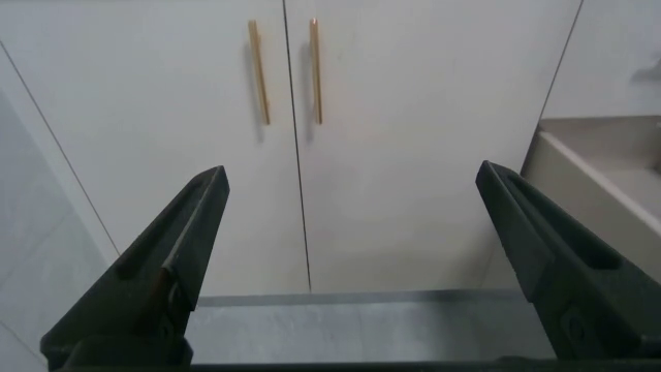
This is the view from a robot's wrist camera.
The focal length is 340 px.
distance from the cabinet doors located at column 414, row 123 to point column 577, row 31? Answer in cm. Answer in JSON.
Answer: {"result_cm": 25.2}
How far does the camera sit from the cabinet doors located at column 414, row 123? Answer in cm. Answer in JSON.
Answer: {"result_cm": 53.4}
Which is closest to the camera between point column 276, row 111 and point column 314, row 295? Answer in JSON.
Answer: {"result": "point column 276, row 111"}
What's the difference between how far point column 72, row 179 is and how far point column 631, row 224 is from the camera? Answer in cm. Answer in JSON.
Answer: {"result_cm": 18.7}
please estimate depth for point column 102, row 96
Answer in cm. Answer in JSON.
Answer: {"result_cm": 50.1}
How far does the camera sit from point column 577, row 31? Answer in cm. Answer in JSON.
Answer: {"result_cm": 46.0}
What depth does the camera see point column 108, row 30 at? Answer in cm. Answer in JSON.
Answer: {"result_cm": 44.8}
